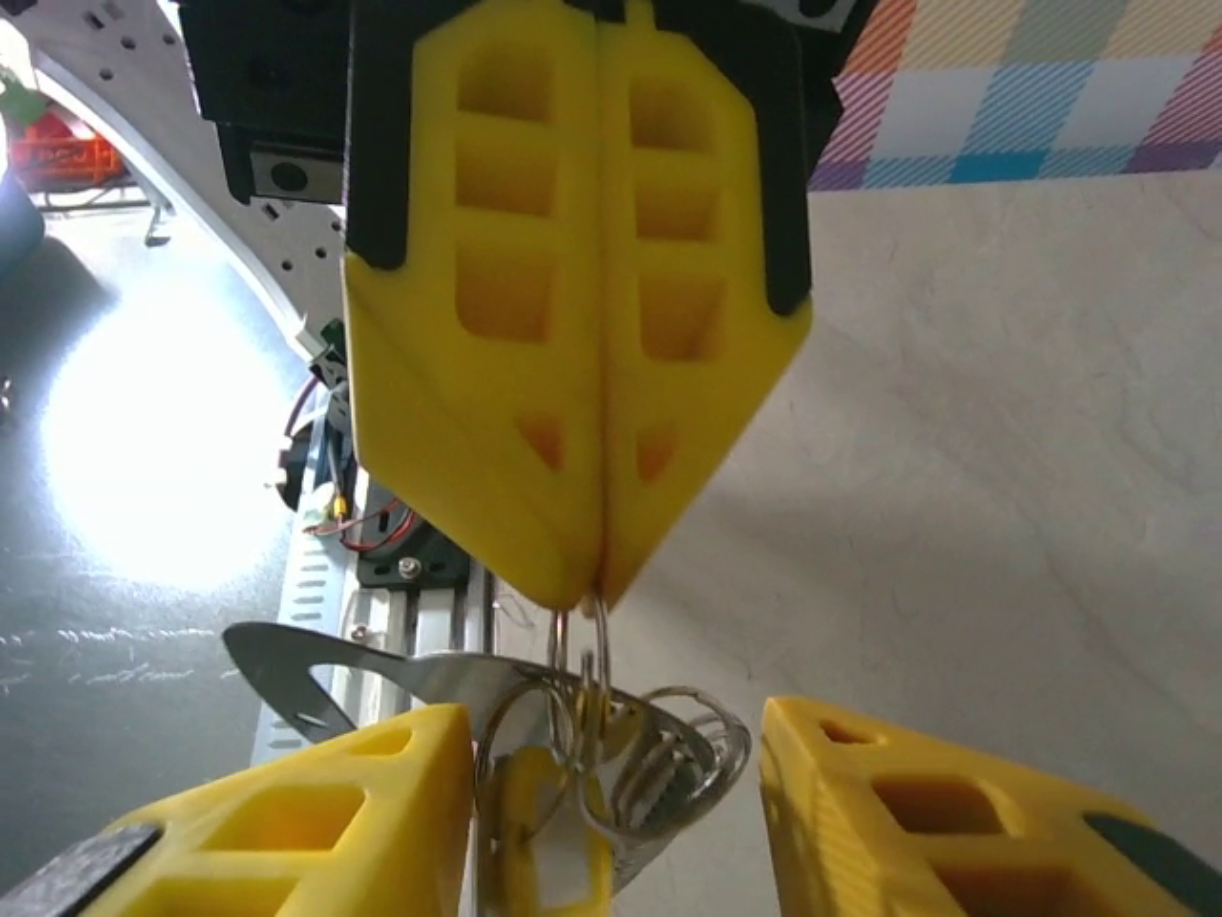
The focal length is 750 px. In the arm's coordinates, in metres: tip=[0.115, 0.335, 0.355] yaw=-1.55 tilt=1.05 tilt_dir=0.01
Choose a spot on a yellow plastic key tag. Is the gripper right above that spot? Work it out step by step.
Yellow plastic key tag: pixel (558, 864)
Where the gripper would land: (614, 744)
Offset right in the picture ≈ -0.007 m
Offset up in the picture ≈ -0.013 m
Picture right, in the arm's axes = (cos(yaw), sin(yaw)) = (cos(-1.55), sin(-1.55)) = (0.021, -1.000)
Picture up, in the arm's axes = (-sin(yaw), cos(yaw)) = (1.000, 0.021)
Move = offset right * picture right + offset up * picture up = -0.007 * (0.021, -1.000) + (-0.013) * (1.000, 0.021) = (-0.013, 0.007) m
Target = tip + move = (0.115, 0.335) + (-0.013, 0.007) = (0.102, 0.342) m
Length of the move = sqrt((-0.013)^2 + 0.007^2) = 0.015 m
Lined up (within 0.02 m)? 0.015 < 0.02, so yes
